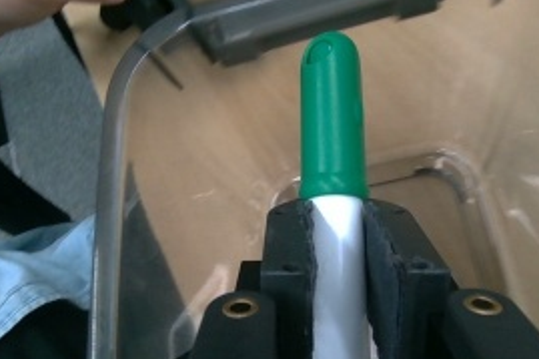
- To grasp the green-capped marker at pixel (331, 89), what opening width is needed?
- 1.5 centimetres
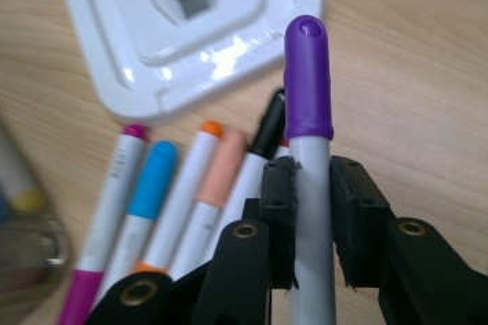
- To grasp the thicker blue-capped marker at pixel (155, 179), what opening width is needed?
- 1.7 centimetres
